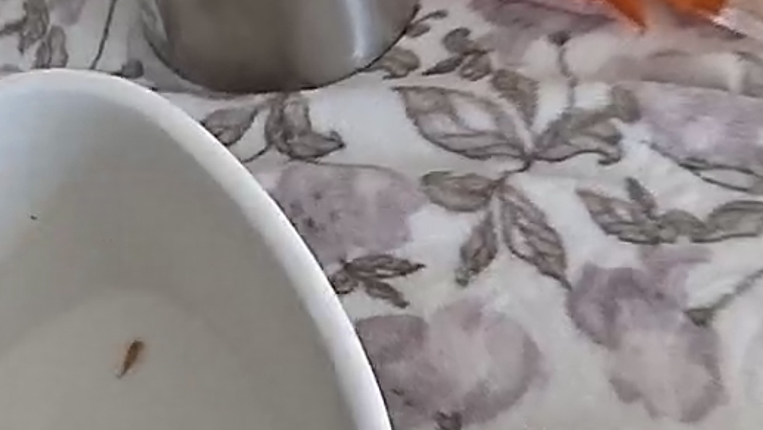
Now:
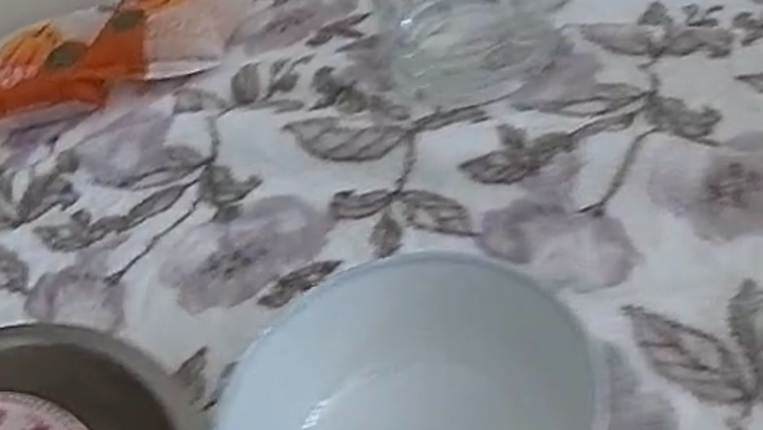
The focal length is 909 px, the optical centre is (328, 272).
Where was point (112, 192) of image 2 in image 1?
[674, 172]
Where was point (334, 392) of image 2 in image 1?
out of view
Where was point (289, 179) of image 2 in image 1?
out of view
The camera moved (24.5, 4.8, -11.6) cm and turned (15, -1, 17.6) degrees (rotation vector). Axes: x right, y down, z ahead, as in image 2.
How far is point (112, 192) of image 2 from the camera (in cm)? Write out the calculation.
In image 1: (674, 172)
Lens distortion: too large to triangulate
Estimated depth ≈ 44.8 cm
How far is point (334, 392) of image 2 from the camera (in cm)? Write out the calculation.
In image 1: out of view, so can't triangulate
Estimated depth ≈ 29.2 cm
